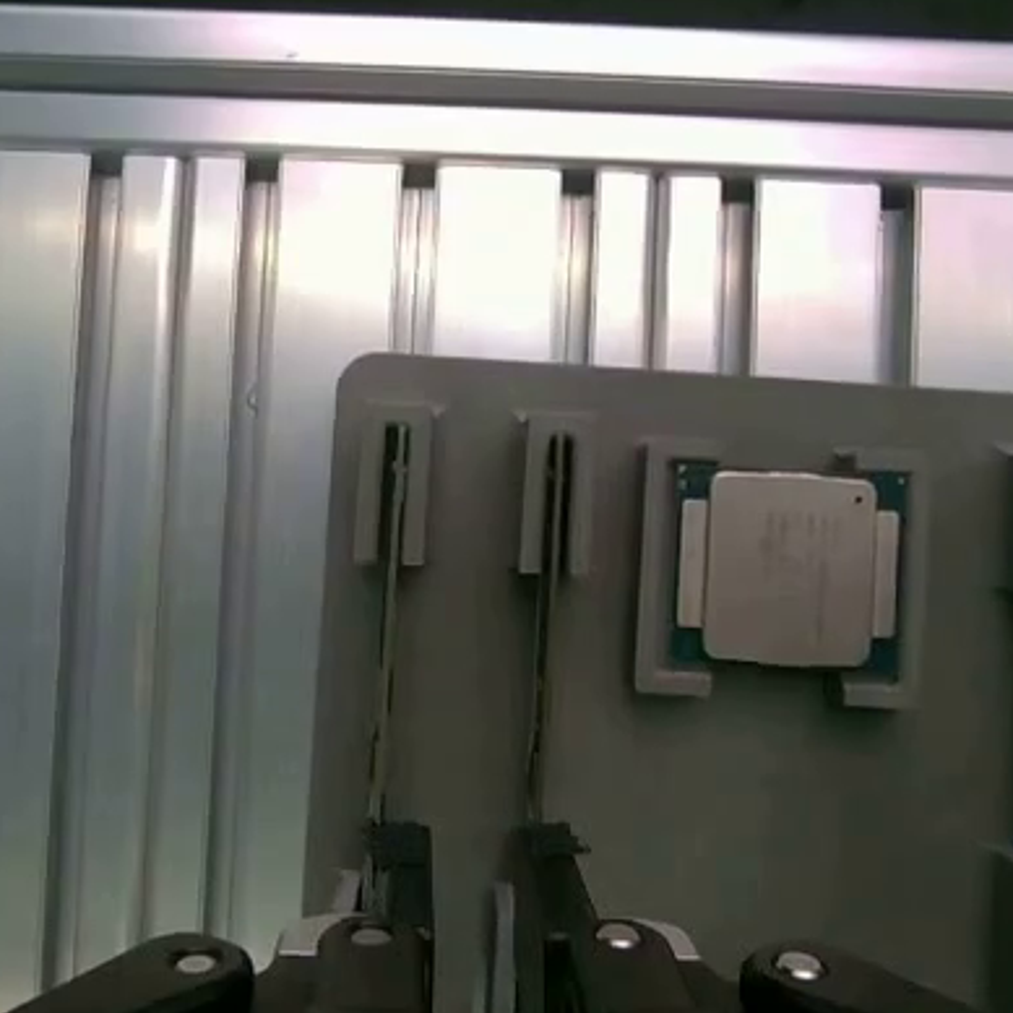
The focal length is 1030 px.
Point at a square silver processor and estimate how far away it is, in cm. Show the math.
Location: (792, 537)
Opposite edges: (786, 666), (795, 476)
Apparent span = sqrt((795 - 786)**2 + (666 - 476)**2) = 190 px
True span ~ 4.2 cm
Distance = focal length * true span / apparent span = 1030 * 4.2 / 190 = 22.8 cm
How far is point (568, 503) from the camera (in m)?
0.22
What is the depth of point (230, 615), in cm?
25.1
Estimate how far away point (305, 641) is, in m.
0.25
